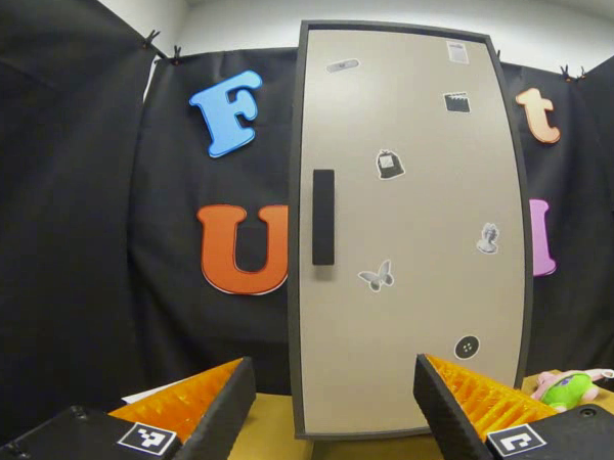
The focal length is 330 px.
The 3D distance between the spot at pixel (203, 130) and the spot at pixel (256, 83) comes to 10.9 inches.
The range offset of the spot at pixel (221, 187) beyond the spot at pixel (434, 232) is 19.9 inches.
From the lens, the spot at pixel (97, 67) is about 31.0 inches away.
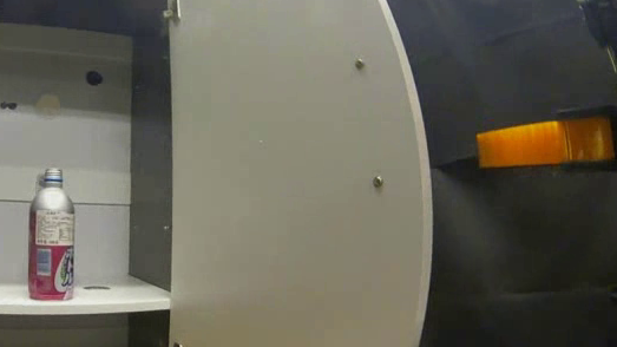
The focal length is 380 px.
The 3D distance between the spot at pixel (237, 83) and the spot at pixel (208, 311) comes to 11.5 inches.
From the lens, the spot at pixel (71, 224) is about 15.8 inches away.
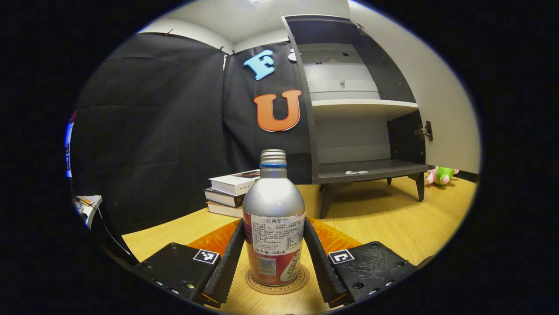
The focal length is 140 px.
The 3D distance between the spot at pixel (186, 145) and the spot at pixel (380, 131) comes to 38.5 inches.
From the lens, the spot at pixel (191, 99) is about 27.2 inches away.
